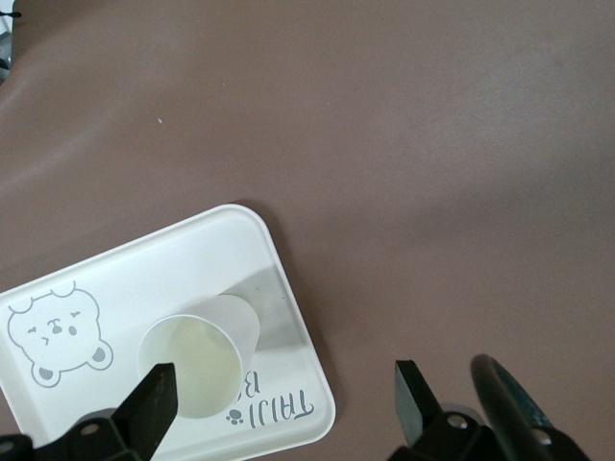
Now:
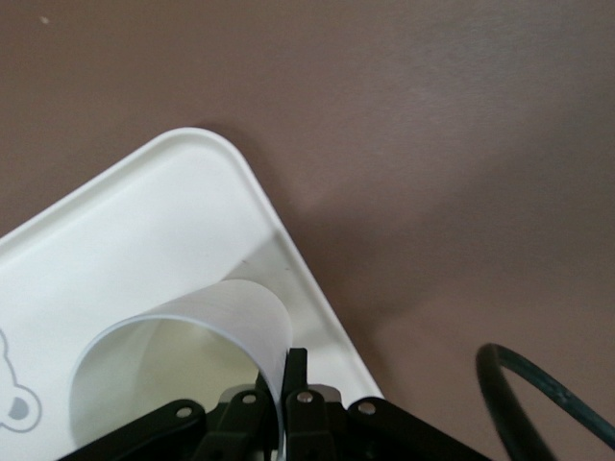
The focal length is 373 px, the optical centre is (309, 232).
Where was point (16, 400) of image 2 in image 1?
[98, 349]
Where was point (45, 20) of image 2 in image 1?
[160, 121]
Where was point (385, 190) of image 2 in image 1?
[350, 260]
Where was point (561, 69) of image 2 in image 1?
[469, 206]
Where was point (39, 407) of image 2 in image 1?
[112, 356]
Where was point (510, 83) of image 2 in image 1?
[437, 208]
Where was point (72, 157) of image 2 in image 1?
[159, 205]
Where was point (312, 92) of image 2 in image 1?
[314, 193]
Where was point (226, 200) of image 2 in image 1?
[251, 249]
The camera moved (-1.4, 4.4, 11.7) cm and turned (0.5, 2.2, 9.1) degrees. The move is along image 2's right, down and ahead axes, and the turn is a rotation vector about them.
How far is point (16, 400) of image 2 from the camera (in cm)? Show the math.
Match in image 1: (98, 349)
Lens distortion: small
Without the rotation = (98, 349) rotated by (-0.5, -2.2, -9.1) degrees = (100, 389)
Shift in x = 100 - 16 = 84 px
Pixels from centre = 100 - 309 = -209 px
Depth = (focal length * move right - pixels from centre * move ahead) / shift = (373 * (-1.4) - (-209) * 11.7) / 84 = (-522.2 - (-2445.3)) / 84 = 1923.1 / 84 = 22.9 cm
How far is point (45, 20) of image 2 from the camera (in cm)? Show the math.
Match in image 1: (160, 121)
Lens distortion: small
Without the rotation = (160, 121) rotated by (-0.5, -2.2, -9.1) degrees = (128, 149)
Shift in y = 149 - 20 = 129 px
Pixels from centre = 149 - 232 = -83 px
Depth = (focal length * move down - pixels from centre * move ahead) / shift = (373 * 4.4 - (-83) * 11.7) / 129 = (1641.2 - (-971.1)) / 129 = 2612.3 / 129 = 20.3 cm
